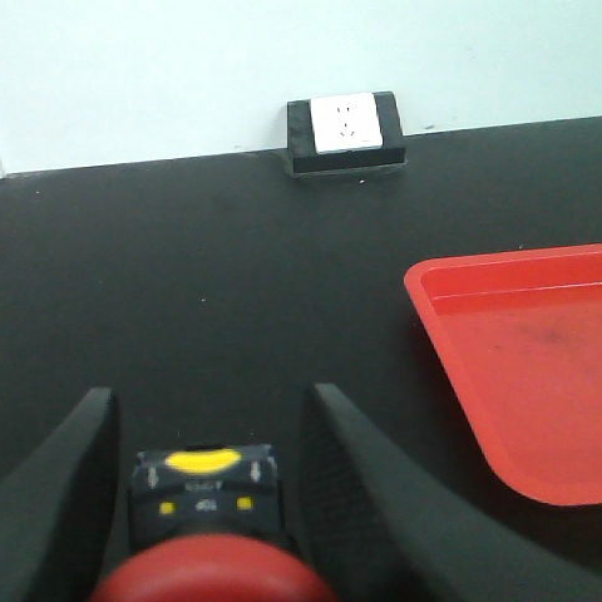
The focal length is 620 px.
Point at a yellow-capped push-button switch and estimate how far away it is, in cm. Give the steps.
Pixel: (215, 460)
Edges: (167, 465), (238, 459)
Size in the image = sqrt((238 - 167)^2 + (465 - 459)^2) = 71 px
True size: about 1.2 cm
Distance = focal length * true size / size in the image = 620 * 1.2 / 71 = 10.5 cm
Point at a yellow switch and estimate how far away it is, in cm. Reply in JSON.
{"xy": [245, 502], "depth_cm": 9.7}
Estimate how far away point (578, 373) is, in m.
0.486
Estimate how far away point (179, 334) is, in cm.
57.9
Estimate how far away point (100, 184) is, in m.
0.864
